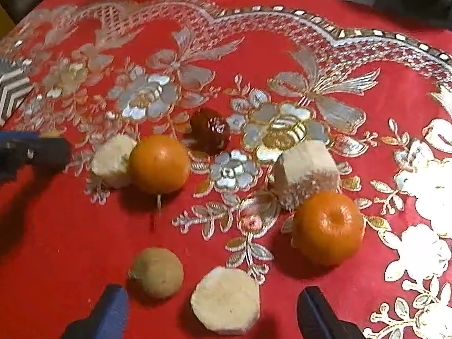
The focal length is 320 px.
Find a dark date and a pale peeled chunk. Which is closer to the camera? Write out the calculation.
Dark date: at (210, 128), depth ≈ 18.0 cm
Pale peeled chunk: at (226, 300), depth ≈ 13.6 cm
Comparison: 13.6 < 18.0
Closer: pale peeled chunk
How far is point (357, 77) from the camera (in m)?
0.19
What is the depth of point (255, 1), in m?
0.25
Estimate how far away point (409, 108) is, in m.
0.17
